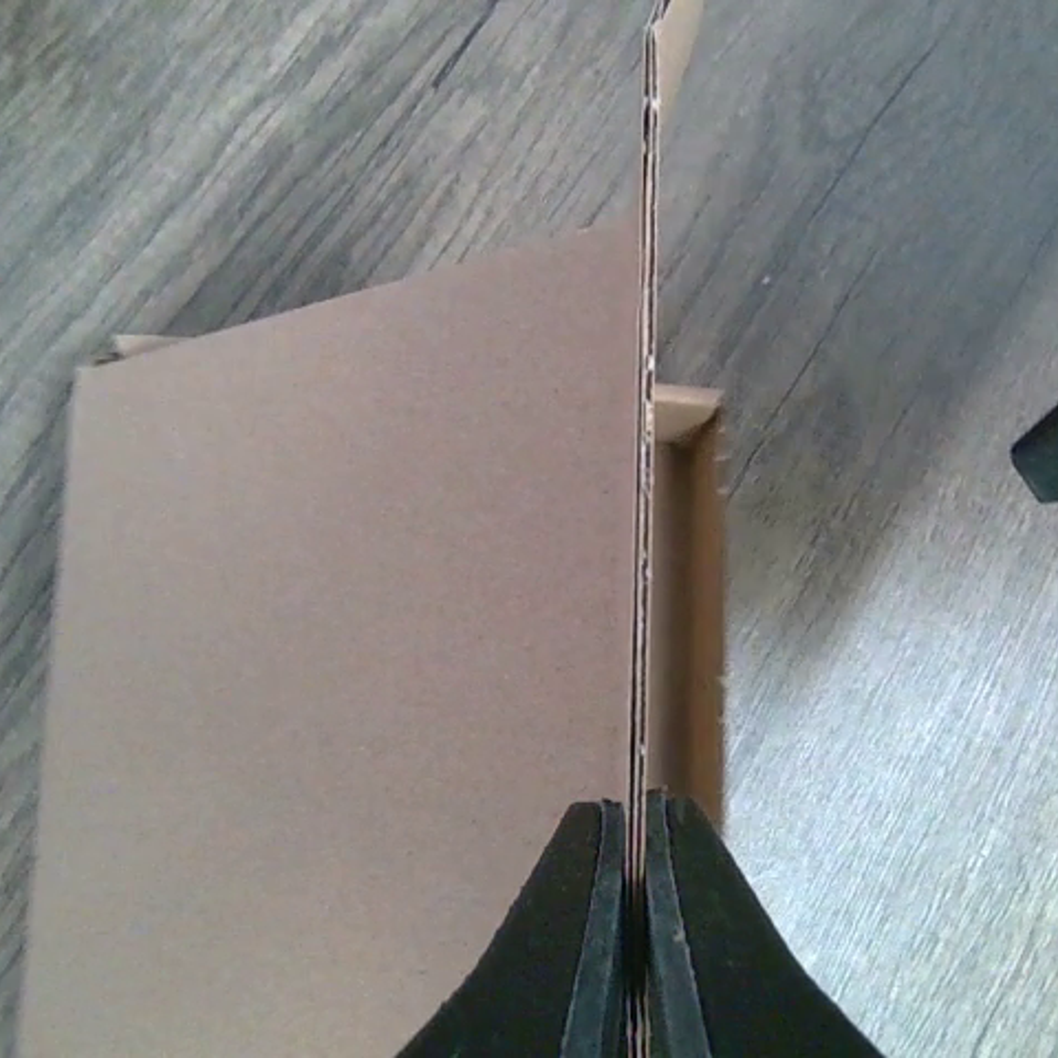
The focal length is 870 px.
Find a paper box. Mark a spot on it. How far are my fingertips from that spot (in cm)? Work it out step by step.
Where the fingertips would meet: at (633, 851), depth ≈ 9.5 cm
Paper box: at (395, 655), depth ≈ 16.0 cm
Forward = object depth - fingertip depth = 16.0 - 9.5 = 6.5 cm
Right of the fingertips ≈ -4.4 cm
Down from the fingertips ≈ -1.3 cm
Total distance = √(forward² + right² + down²) = √(6.5² + (-4.4)² + (-1.3)²) = 8.0 cm
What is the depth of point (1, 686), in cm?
19.5
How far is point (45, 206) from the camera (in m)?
0.21
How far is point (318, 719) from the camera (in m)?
0.16
